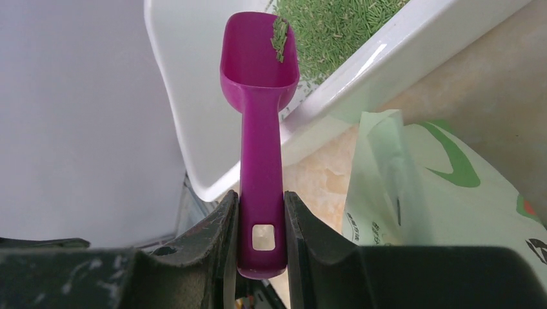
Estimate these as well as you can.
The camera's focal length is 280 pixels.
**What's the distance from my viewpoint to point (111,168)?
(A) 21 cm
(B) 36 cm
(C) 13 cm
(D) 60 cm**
(D)

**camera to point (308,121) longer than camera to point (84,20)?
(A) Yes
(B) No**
(B)

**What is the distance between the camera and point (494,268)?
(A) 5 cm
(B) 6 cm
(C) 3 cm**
(C)

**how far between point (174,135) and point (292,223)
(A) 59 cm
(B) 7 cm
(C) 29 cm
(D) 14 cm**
(A)

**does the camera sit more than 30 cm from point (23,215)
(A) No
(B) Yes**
(B)

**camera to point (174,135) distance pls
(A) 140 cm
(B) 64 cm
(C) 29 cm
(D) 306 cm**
(B)

